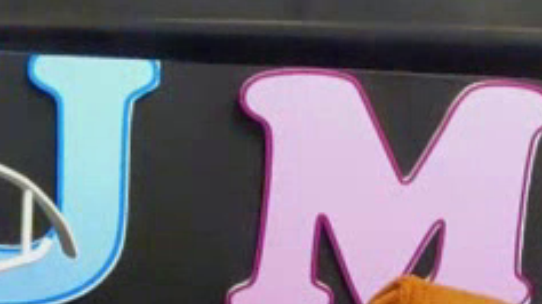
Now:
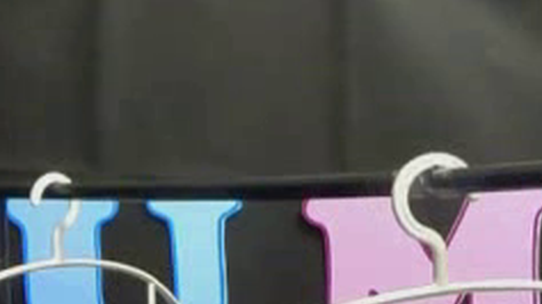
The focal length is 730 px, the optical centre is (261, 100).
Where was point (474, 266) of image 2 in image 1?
[452, 194]
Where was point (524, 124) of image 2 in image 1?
[523, 12]
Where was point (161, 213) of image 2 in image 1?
[47, 83]
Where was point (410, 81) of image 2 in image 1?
out of view
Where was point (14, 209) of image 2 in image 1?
out of view
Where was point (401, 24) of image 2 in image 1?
out of view
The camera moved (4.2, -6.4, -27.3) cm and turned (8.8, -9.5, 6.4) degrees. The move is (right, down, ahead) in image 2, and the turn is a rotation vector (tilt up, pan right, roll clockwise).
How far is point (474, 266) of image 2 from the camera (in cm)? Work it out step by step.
Same point in image 1: (452, 194)
Lens distortion: too large to triangulate
Depth ≈ 95.2 cm
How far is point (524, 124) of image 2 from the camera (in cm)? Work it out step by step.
Same point in image 1: (523, 12)
Lens distortion: too large to triangulate
Depth ≈ 101.4 cm
